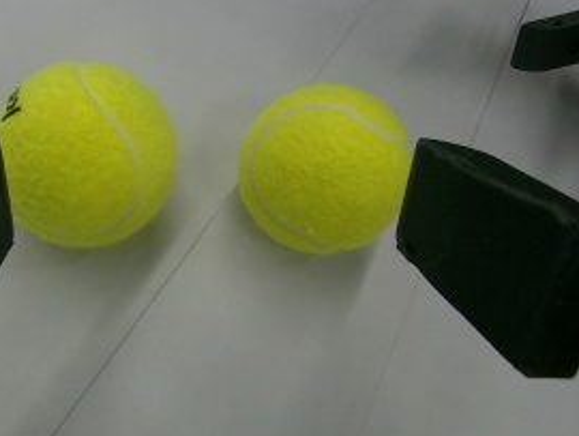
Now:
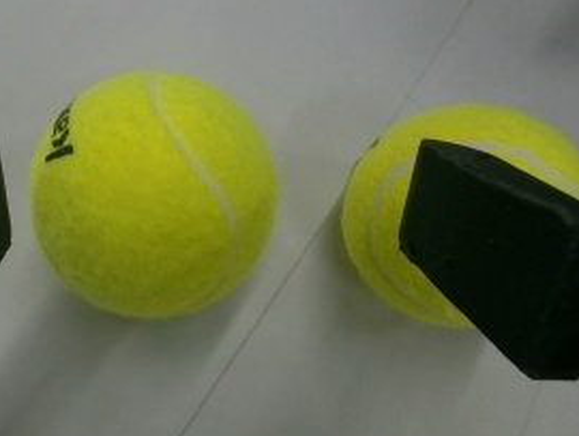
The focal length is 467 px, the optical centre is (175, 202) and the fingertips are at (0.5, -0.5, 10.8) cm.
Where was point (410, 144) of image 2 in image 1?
[277, 113]
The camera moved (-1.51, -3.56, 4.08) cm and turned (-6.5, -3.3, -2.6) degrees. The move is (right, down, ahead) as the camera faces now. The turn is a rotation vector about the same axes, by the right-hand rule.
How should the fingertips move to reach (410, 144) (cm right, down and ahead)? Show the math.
Same point in image 1: (277, 113)
Lens distortion: small
Corrected for the turn = (277, 113) rotated by (6.5, 3.3, 2.6) degrees = (314, 60)
Parallax in x = 314 - 410 = -96 px
Pixels from centre = 314 - 175 = 139 px
Depth = (focal length * move right - pixels from centre * move ahead) / parallax = (467 * (-1.51) - 139 * 4.08) / (-96) = (-705.17 - 567.12) / (-96) = -1272.29 / (-96) = 13.3 cm
Right of the camera = (x - centre x) * depth / focal length = (410 - 175) * 13.3 / 467 = 6.7 cm
Down from the camera = (y - centre y) * depth / focal length = (144 - 202) * 13.3 / 467 = -1.7 cm
Offset = (right, down, depth) - fingertips = (6.7, -1.7, 13.3) - (0.5, -0.5, 10.8) = (6.2, -1.2, 2.5) cm
Between the fingers? no
